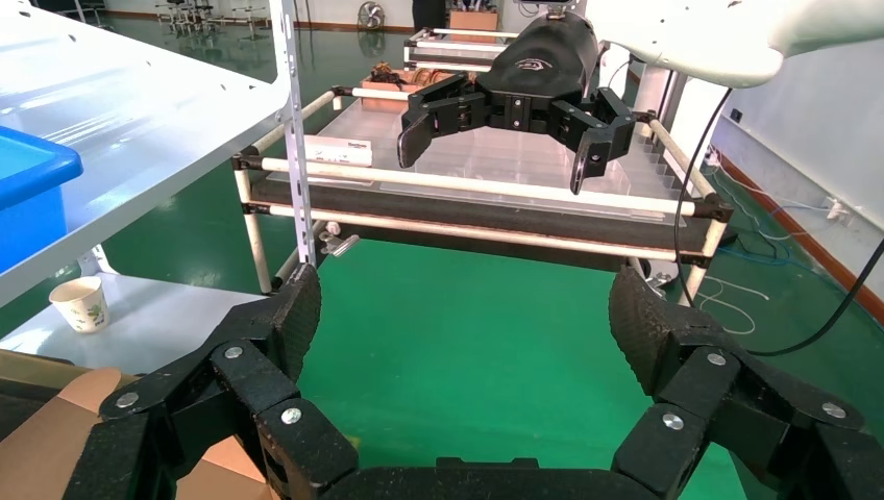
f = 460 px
Input: What's the biggest dimension of the paper cup? Reply in plain English.
Output: close to 3.7 inches
